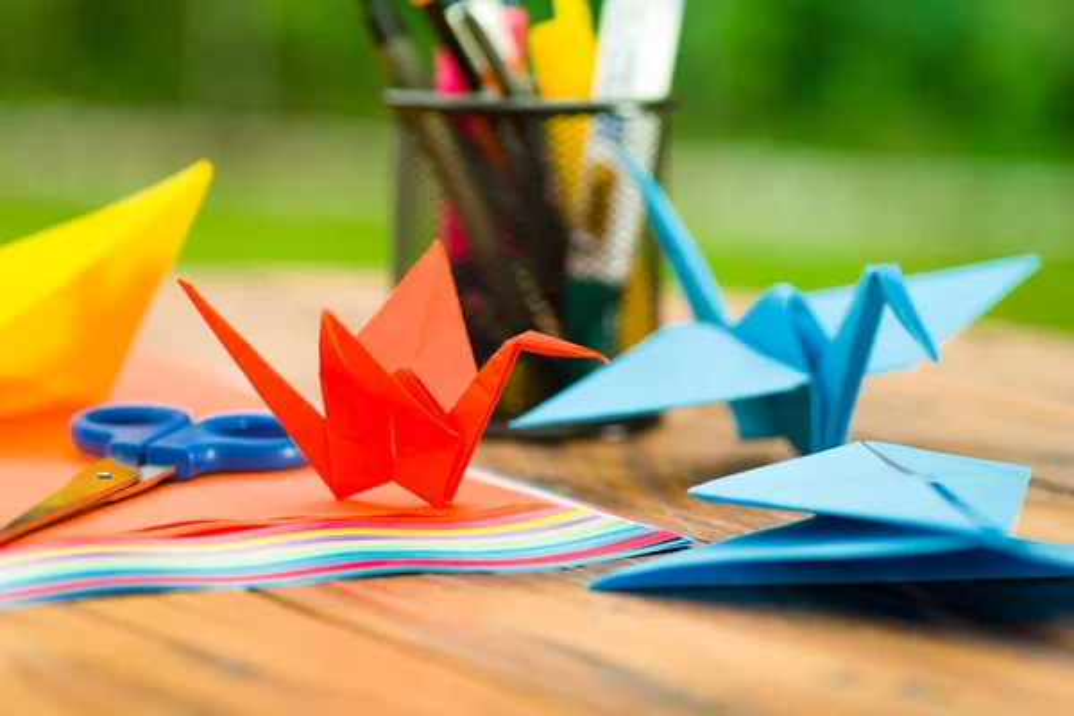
Tell me how far into the scene the origami crane tail at pixel (271,387) sits, measured from the camera. (in centimetres)
=> 51.2
How long does the origami crane tail at pixel (271,387) measure from end to end, in centimetres?
=> 5.7
How broad is the mesh pencil holder at pixel (534,230), in centimetres?
=> 8.3
